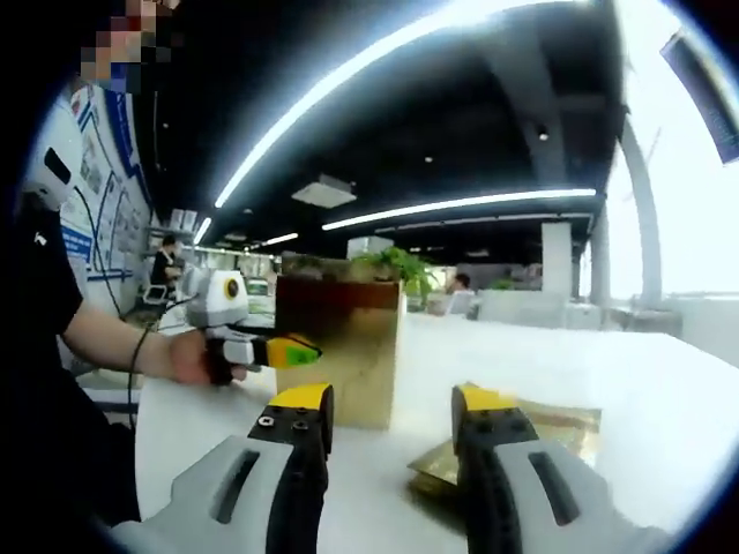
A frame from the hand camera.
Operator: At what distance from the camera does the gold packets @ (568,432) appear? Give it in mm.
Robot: 146
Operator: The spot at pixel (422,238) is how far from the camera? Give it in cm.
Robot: 610.6
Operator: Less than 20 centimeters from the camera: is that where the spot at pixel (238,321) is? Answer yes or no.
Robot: No
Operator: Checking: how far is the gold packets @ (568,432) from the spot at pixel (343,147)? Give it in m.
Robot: 3.640
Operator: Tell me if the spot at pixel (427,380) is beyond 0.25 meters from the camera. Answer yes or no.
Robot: Yes
